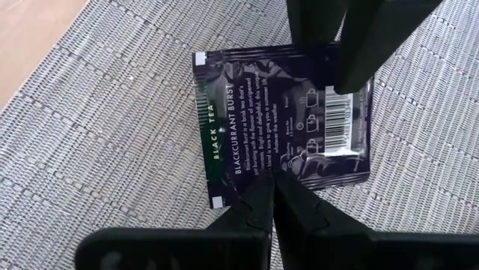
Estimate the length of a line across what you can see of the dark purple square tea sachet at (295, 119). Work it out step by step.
Real size ≈ 7.1 cm
Edges: (200, 131), (370, 111)
Size in the image = √((370 − 200)² + (131 − 111)²) = 171 px
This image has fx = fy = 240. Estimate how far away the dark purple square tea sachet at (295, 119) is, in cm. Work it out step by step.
Depth = focal length × real size ÷ size in the image = 240 × 7.1 ÷ 171 = 10.0 cm
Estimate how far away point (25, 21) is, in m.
0.096
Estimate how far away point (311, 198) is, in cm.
7.5
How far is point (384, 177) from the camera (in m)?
0.113
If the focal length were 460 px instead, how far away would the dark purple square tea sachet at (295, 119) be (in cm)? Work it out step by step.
Depth = focal length × real size ÷ size in the image = 460 × 7.1 ÷ 171 = 19.1 cm
